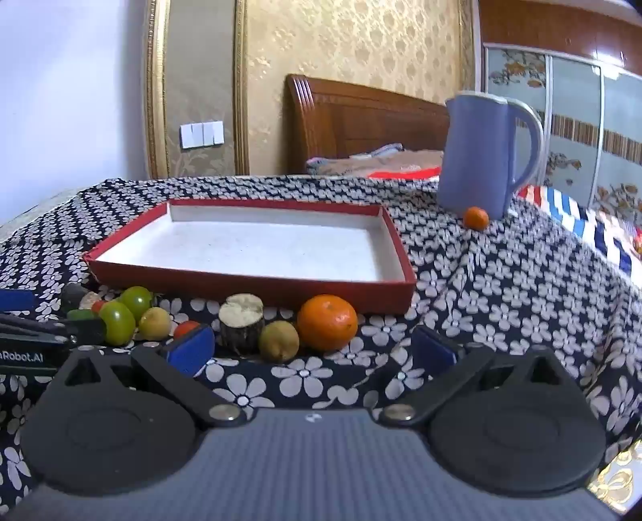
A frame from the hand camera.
Width of the small orange seen at (x=326, y=321) please.
=> roughly 43 mm
Of the two, the small orange seen at (x=326, y=321) and the purple jug seen at (x=478, y=167), which is closest to the camera?
=> the small orange
Give an estimate of the distance between the green tomato seen at (x=119, y=321) and the purple jug seen at (x=478, y=167).
=> roughly 561 mm
